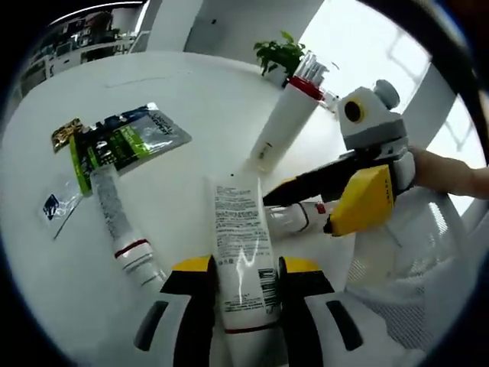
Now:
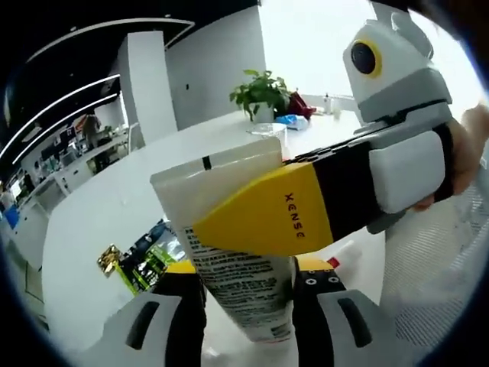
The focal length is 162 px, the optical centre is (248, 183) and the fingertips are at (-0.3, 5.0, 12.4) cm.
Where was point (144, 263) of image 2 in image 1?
[106, 142]
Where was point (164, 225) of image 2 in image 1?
[147, 111]
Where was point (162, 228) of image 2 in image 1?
[143, 113]
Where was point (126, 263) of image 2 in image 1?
[86, 138]
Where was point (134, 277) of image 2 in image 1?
[86, 156]
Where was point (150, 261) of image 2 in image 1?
[115, 141]
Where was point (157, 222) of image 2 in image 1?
[138, 107]
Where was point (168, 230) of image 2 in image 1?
[151, 118]
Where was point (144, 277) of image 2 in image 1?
[99, 157]
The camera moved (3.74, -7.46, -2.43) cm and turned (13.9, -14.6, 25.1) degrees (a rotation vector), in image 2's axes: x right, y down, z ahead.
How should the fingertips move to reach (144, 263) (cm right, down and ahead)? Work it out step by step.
Same point in image 1: (106, 142)
Lens distortion: too large to triangulate
Depth ≈ 20.3 cm
Right of the camera ≈ -17.0 cm
Down from the camera ≈ 13.2 cm
From the fingertips = (right, down, depth) - fingertips = (-17.0, 13.2, 20.3) - (-0.3, 5.0, 12.4) = (-16.7, 8.2, 7.9) cm
Between the fingers? no
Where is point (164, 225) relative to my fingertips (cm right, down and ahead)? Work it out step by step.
Same point in image 1: (147, 111)
Lens distortion: too large to triangulate
Depth ≈ 28.0 cm
Right of the camera ≈ -16.4 cm
Down from the camera ≈ 8.2 cm
From the fingertips = (right, down, depth) - fingertips = (-16.4, 8.2, 28.0) - (-0.3, 5.0, 12.4) = (-16.1, 3.2, 15.6) cm
Between the fingers? no
